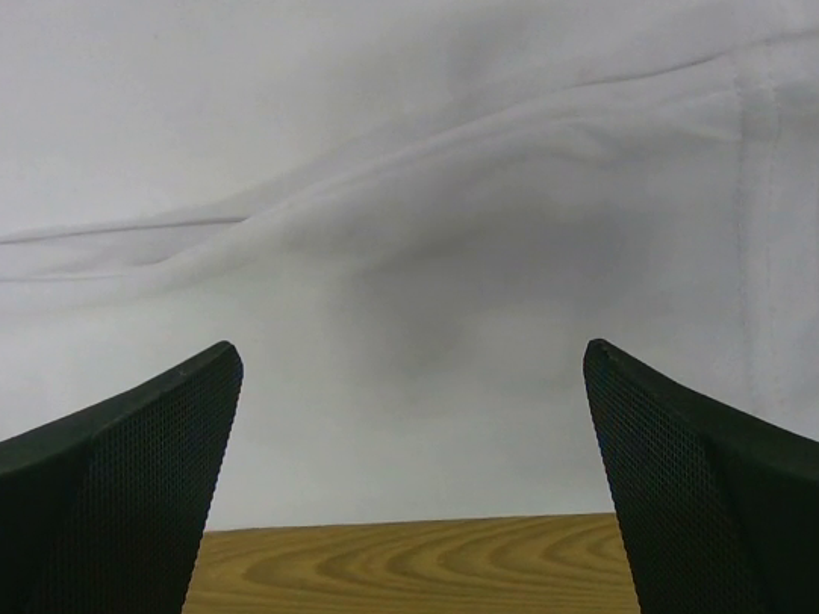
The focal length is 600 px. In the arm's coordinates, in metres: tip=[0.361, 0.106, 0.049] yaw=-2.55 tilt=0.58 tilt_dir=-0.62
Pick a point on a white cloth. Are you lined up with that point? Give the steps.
White cloth: pixel (406, 155)
Where the gripper would land: (437, 304)
Offset right in the image ≈ -0.009 m
Offset up in the image ≈ 0.044 m
Image right, in the arm's axes = (cos(yaw), sin(yaw)) = (cos(-2.55), sin(-2.55)) = (-0.830, -0.558)
Image up, in the arm's axes = (-sin(yaw), cos(yaw)) = (0.558, -0.830)
Move = offset right × image right + offset up × image up = -0.009 × (-0.830, -0.558) + 0.044 × (0.558, -0.830) = (0.032, -0.031) m
Goal = tip + move = (0.361, 0.106) + (0.032, -0.031) = (0.393, 0.075) m
Length of the move = √(0.032² + (-0.031)²) = 0.045 m
Lined up (within 0.02 m)? 0.045 ≥ 0.02, so no
